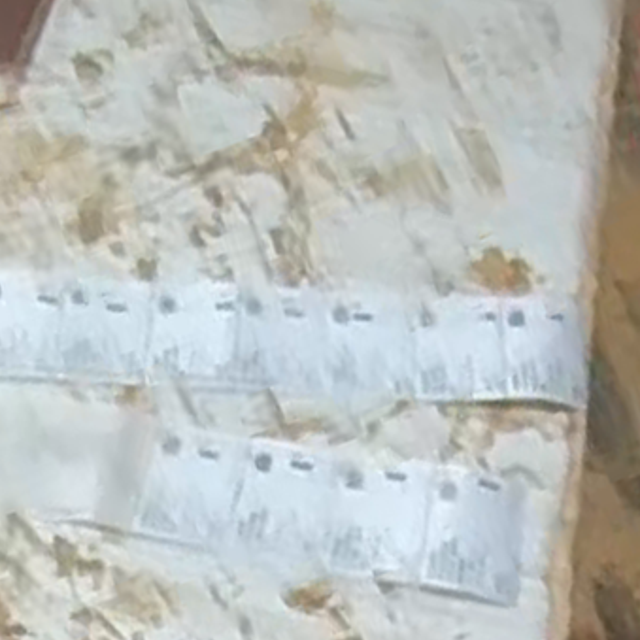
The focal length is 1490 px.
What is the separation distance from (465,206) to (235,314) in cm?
13.8

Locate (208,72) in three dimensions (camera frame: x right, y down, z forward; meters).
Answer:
(-0.061, -0.134, 0.830)

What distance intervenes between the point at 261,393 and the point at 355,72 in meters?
0.22

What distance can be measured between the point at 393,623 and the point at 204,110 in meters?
0.32

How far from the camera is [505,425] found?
692mm

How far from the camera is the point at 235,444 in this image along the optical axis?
0.68 metres

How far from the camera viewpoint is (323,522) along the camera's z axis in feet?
2.14

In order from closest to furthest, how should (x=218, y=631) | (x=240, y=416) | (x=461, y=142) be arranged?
1. (x=218, y=631)
2. (x=240, y=416)
3. (x=461, y=142)

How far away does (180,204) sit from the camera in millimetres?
768

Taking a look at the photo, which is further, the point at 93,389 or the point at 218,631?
the point at 93,389

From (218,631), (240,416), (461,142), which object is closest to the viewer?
(218,631)

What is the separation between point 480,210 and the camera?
30.51 inches

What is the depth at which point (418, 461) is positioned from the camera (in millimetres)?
677

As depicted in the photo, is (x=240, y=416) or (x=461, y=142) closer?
(x=240, y=416)

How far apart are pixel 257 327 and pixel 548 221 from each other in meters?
0.16

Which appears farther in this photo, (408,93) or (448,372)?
(408,93)

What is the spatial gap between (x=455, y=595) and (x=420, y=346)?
0.14 metres

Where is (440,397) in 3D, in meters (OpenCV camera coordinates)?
(0.057, 0.037, 0.702)

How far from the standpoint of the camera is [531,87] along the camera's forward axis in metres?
0.83

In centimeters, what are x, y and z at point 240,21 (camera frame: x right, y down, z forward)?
(-4.5, -16.7, 85.6)

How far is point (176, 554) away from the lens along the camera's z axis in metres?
0.64

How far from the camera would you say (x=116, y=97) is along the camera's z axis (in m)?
0.81

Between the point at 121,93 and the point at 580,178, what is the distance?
0.25 meters
